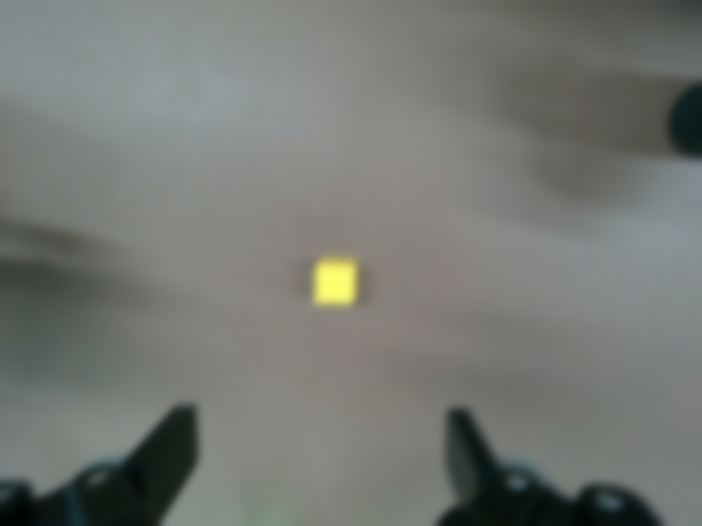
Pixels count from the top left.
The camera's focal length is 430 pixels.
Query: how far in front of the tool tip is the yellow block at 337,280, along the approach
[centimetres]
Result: 36.8
